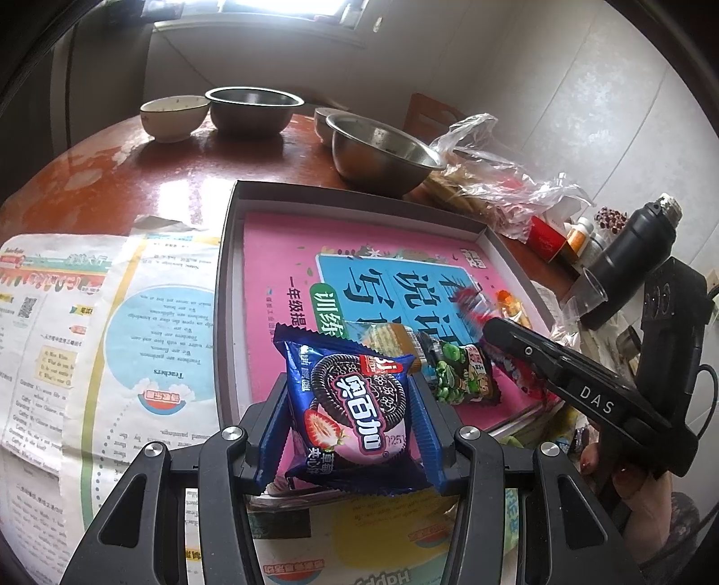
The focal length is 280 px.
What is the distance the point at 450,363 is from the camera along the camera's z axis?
0.159 meters

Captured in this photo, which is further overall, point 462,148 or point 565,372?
point 462,148

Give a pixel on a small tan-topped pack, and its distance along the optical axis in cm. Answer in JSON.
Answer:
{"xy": [396, 335], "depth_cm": 15.8}

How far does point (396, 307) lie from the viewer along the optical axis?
211 mm

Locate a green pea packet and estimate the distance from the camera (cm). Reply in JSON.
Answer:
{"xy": [458, 373], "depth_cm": 15.8}

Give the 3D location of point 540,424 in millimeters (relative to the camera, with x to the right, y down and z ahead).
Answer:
(173, 107, 199)

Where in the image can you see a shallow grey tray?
(227, 270)

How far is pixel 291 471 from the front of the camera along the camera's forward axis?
8.7 cm

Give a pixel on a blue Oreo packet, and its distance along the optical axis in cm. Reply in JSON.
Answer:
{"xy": [355, 405], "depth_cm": 10.3}

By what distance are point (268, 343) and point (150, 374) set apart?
0.246 feet

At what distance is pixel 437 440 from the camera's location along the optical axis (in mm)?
76

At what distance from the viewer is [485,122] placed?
297 millimetres

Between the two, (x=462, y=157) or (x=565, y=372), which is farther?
(x=462, y=157)

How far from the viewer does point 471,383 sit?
0.160m

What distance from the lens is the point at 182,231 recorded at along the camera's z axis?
196 millimetres

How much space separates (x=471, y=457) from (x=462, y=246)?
0.291 metres

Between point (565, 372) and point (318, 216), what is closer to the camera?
point (565, 372)

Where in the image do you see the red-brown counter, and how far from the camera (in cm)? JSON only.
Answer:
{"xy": [135, 170], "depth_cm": 22.7}

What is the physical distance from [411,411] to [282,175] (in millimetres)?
308

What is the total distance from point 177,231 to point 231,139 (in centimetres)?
24.4

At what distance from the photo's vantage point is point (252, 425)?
0.081 meters

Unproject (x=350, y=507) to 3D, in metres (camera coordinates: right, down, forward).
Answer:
(-0.002, 0.106, 0.121)
